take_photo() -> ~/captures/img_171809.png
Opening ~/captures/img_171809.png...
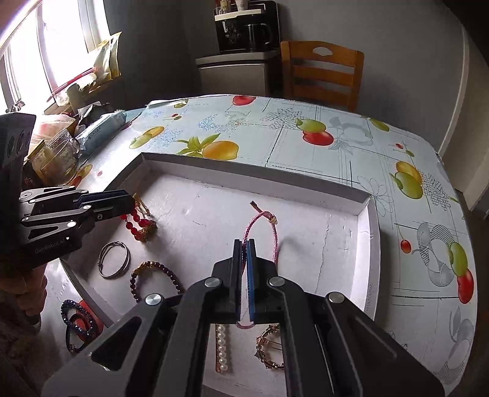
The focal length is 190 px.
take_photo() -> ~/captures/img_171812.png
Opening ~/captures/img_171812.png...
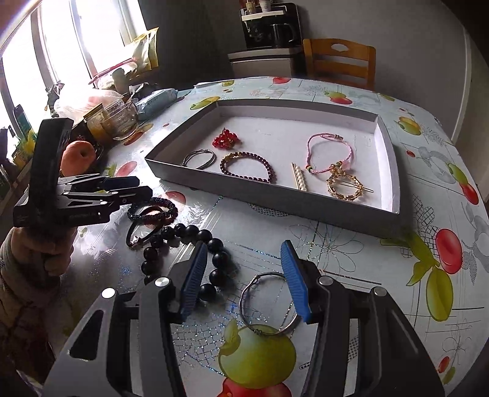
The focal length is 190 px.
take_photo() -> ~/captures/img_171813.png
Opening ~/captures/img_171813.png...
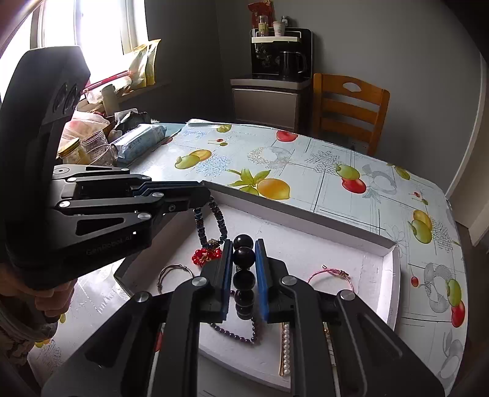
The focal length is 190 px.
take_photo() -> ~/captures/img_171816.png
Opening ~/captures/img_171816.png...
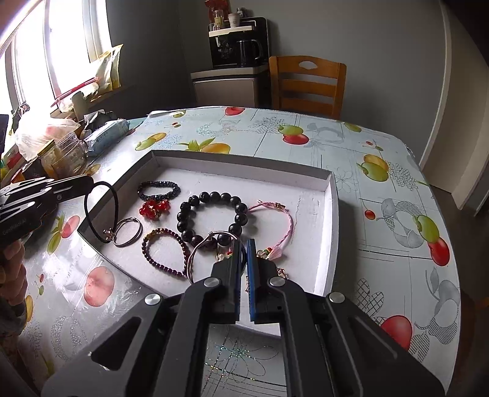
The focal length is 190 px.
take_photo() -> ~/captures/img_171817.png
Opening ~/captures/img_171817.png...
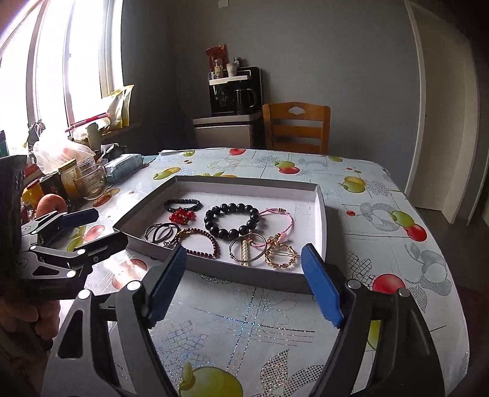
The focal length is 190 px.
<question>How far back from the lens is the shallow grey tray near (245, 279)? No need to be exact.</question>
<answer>0.19m</answer>
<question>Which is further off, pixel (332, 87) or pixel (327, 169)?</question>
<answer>Pixel (332, 87)</answer>
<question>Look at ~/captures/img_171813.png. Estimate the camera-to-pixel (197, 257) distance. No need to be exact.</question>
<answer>0.22m</answer>
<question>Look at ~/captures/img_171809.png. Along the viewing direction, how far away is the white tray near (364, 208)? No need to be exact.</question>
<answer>0.16m</answer>
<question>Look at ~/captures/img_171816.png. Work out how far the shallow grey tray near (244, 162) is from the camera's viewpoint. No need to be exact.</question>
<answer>0.25m</answer>
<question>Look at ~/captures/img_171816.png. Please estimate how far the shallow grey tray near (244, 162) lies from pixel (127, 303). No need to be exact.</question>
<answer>0.23m</answer>
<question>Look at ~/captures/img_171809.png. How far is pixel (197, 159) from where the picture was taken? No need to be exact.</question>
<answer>0.21m</answer>
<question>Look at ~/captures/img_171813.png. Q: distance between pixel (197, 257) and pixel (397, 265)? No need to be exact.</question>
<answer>0.25m</answer>
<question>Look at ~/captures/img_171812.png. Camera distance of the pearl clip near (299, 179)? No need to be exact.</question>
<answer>0.19m</answer>
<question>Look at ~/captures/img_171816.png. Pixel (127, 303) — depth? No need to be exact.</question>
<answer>0.15m</answer>
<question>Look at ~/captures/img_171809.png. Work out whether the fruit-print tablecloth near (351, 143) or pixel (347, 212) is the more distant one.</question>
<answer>The fruit-print tablecloth near (351, 143)</answer>
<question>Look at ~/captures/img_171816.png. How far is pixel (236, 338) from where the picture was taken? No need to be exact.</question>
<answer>0.13m</answer>
